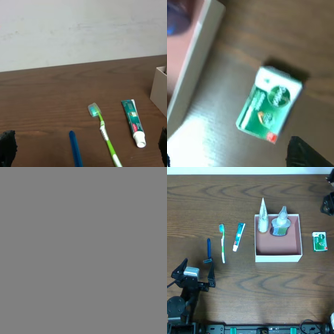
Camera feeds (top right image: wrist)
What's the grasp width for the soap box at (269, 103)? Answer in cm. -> roughly 5.3 cm
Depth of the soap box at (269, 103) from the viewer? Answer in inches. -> roughly 11.9 in
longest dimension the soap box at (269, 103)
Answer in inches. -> roughly 3.6 in
